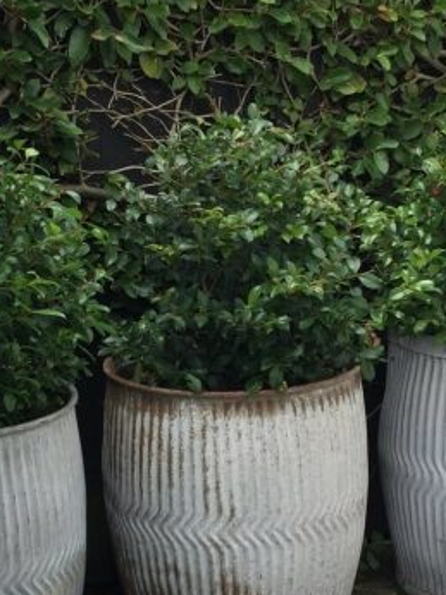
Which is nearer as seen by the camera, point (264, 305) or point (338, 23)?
point (264, 305)

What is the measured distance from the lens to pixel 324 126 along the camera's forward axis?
392 cm

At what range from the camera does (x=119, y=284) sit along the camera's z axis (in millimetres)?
3464

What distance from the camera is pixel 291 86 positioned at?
3908 millimetres

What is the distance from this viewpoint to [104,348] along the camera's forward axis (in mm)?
3430

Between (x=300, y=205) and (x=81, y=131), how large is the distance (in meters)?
0.64

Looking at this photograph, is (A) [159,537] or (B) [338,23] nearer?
(A) [159,537]

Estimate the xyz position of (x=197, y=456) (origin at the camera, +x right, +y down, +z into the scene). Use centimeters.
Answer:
(-6, 36, 319)

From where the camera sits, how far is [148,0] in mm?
3605

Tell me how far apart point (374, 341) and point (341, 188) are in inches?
16.8

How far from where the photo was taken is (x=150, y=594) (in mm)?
3324

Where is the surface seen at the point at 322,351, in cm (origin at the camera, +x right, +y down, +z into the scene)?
(24, 13, 337)

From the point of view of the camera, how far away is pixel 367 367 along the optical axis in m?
3.41

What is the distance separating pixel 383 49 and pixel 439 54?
0.68 feet

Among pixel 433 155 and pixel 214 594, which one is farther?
pixel 433 155

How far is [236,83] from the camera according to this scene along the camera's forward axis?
12.6 ft

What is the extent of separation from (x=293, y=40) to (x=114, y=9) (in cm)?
51

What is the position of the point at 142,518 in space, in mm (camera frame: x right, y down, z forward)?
(-189, 516, 3275)

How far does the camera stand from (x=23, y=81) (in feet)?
11.6

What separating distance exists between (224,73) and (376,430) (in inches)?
45.3

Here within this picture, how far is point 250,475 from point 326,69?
1286mm
